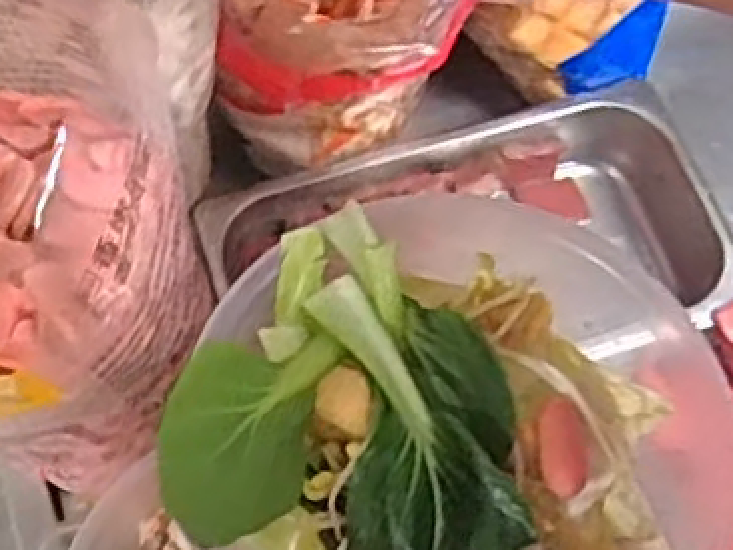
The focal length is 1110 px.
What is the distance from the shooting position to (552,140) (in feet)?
2.596

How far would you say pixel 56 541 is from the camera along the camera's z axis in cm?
65.3

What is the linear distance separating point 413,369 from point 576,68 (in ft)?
1.118

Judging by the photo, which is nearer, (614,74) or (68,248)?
(68,248)

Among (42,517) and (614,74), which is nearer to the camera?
(42,517)

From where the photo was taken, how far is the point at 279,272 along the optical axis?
0.504m

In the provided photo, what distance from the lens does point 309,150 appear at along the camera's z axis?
2.426 feet

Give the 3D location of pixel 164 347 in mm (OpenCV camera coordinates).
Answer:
(-101, 36, 549)

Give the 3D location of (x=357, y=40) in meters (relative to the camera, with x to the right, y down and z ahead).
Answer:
(-0.006, -0.136, 0.649)

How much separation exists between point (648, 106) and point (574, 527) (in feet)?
1.232

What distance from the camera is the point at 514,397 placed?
0.516 meters

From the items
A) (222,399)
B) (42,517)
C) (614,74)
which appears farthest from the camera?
(614,74)

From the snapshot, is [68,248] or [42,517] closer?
[68,248]

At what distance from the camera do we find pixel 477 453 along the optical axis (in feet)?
1.598

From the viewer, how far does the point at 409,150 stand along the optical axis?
75.8cm

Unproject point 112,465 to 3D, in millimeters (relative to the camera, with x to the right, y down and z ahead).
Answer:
(-143, 107, 615)

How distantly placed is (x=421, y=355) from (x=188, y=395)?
4.30 inches

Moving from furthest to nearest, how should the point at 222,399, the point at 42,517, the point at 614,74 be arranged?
the point at 614,74 > the point at 42,517 > the point at 222,399

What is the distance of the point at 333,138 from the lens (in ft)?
2.391

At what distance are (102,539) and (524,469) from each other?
0.849ft

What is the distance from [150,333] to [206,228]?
8.50 inches

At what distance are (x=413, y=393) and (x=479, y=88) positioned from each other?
40.0 cm

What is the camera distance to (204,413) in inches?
18.06
